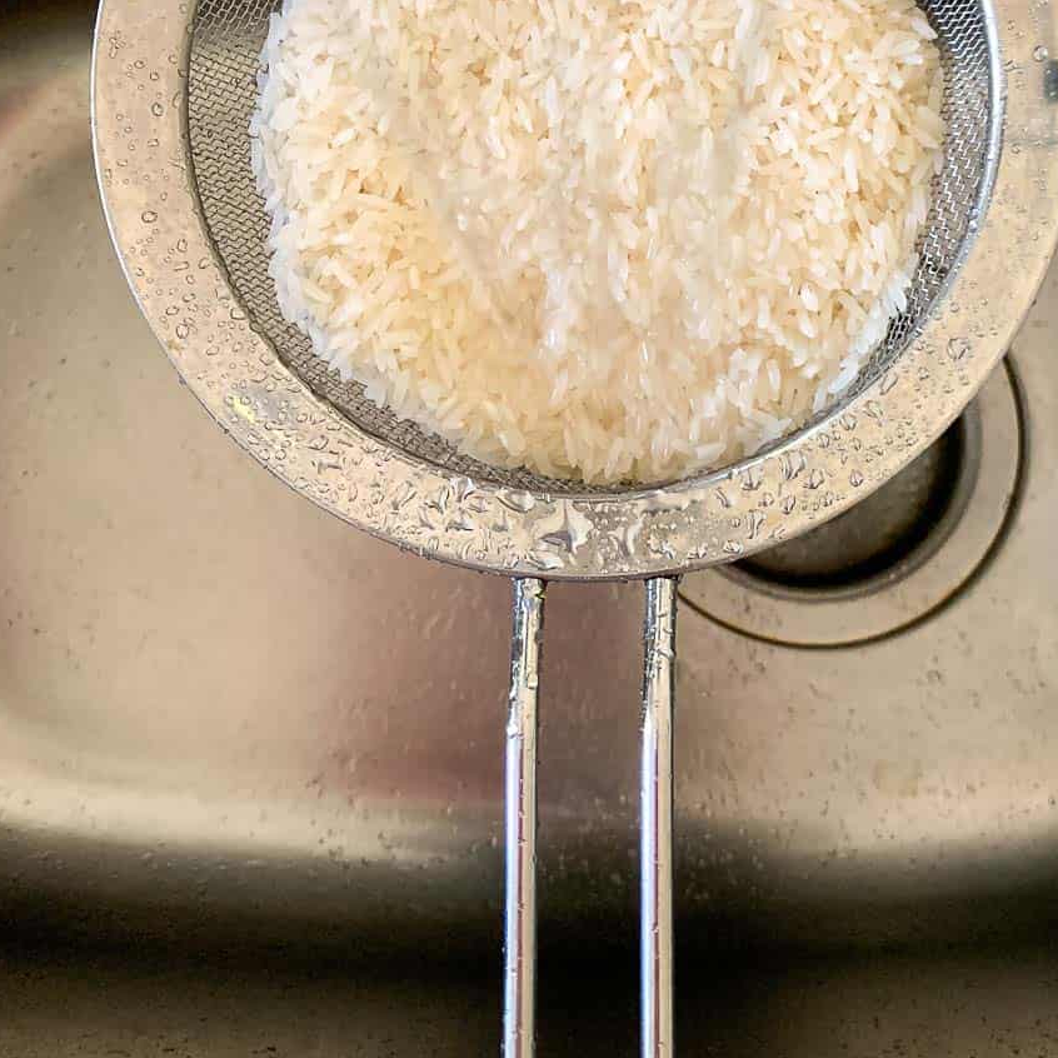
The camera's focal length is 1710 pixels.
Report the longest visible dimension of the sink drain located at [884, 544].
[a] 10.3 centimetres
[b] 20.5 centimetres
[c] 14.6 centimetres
a
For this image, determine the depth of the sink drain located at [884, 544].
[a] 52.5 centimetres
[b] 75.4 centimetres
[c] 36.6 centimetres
a
